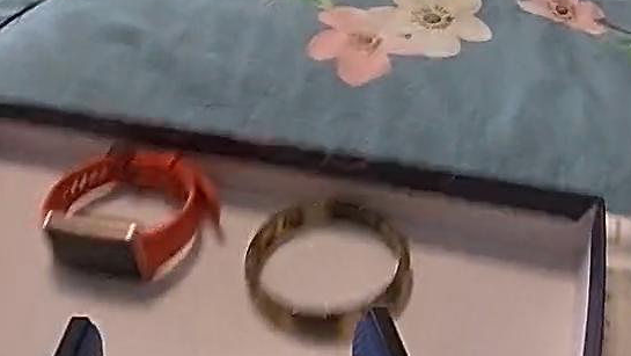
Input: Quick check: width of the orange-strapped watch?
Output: roughly 2.7 in
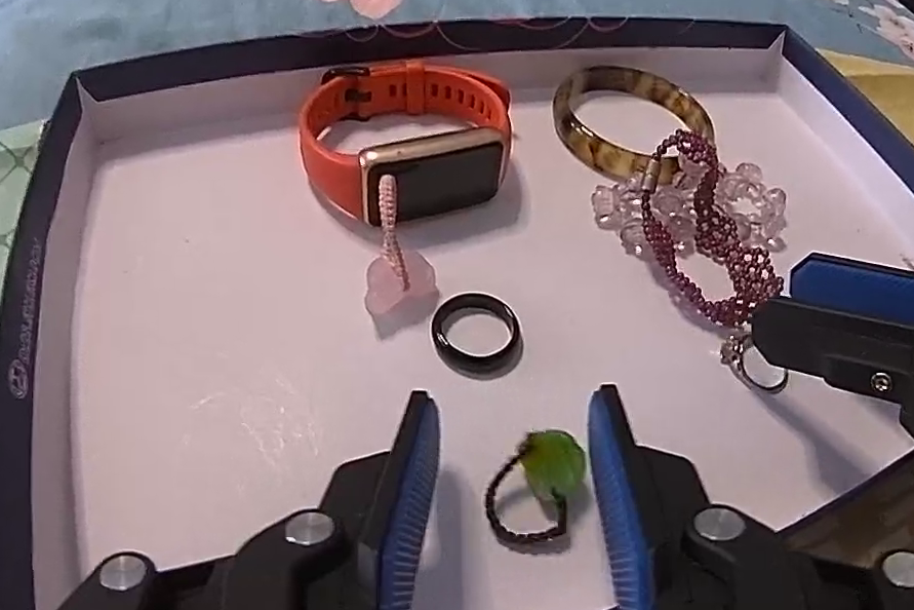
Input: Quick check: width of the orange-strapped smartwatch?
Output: roughly 2.4 in
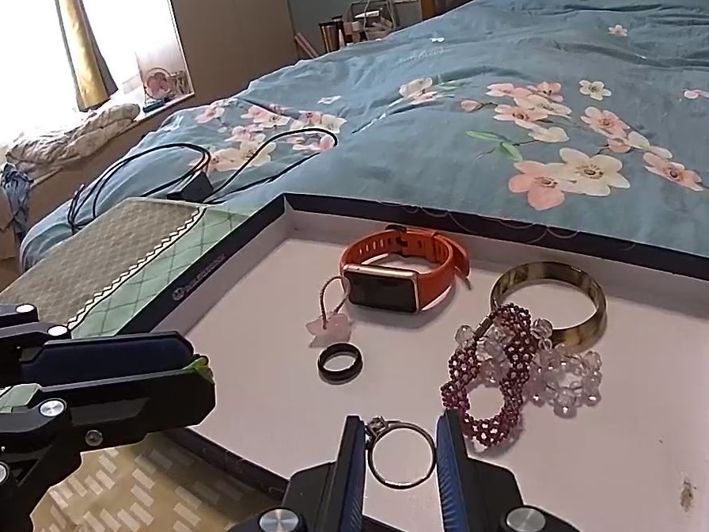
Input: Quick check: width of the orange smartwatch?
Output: roughly 2.7 in
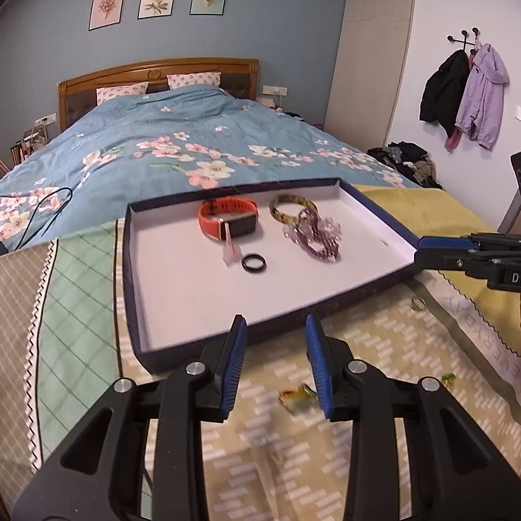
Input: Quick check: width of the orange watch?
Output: roughly 2.5 in
